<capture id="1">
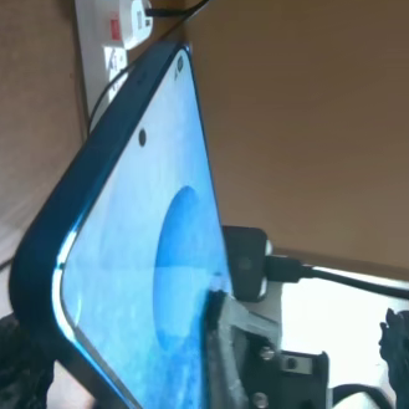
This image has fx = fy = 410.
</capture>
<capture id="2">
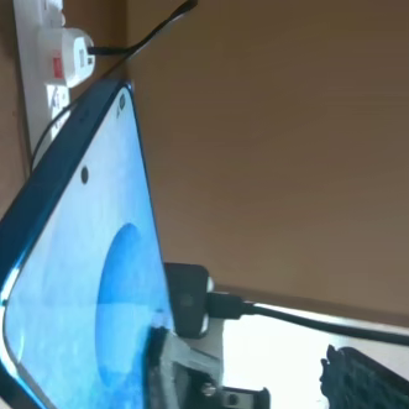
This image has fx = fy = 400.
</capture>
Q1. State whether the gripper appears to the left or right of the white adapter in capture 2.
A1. right

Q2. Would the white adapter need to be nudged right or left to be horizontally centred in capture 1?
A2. right

